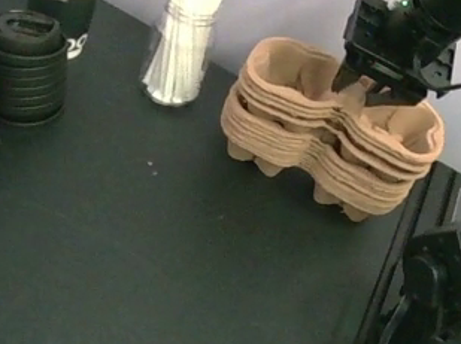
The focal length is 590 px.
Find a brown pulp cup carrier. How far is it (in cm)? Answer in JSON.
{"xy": [363, 154], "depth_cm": 57.0}
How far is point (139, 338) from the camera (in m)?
0.472
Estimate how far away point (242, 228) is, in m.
0.590
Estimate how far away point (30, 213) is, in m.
0.523
